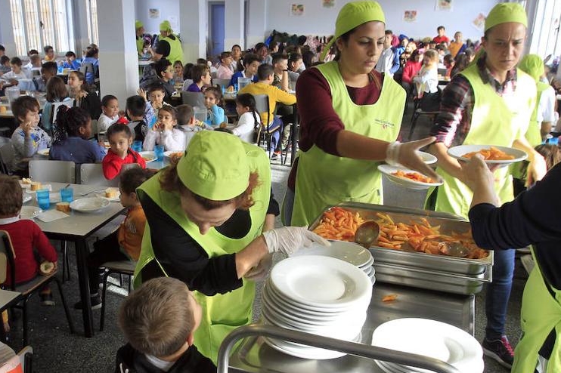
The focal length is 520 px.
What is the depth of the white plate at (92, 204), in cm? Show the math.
Edge pixels: (69, 204), (110, 204)
Actual span parallel to the image plane ≈ 25.1 cm
Span in the image = 110 - 69 = 41 px
Depth = focal length * actual span / span in the image = 520 * 25.1 / 41 = 318.3 cm
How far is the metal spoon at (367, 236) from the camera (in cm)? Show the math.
Edge pixels: (367, 221), (367, 248)
Actual span parallel to the image plane ≈ 9.0 cm
Span in the image = 248 - 221 = 27 px
Depth = focal length * actual span / span in the image = 520 * 9.0 / 27 = 173.3 cm
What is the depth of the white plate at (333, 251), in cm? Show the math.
Edge pixels: (301, 249), (373, 263)
Actual span parallel to the image plane ≈ 21.3 cm
Span in the image = sqrt((373 - 301)^2 + (263 - 249)^2) = 73 px
Depth = focal length * actual span / span in the image = 520 * 21.3 / 73 = 151.7 cm
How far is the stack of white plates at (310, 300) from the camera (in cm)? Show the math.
Edge pixels: (261, 298), (371, 298)
Actual span parallel to the image plane ≈ 25.5 cm
Span in the image = 371 - 261 = 110 px
Depth = focal length * actual span / span in the image = 520 * 25.5 / 110 = 120.5 cm
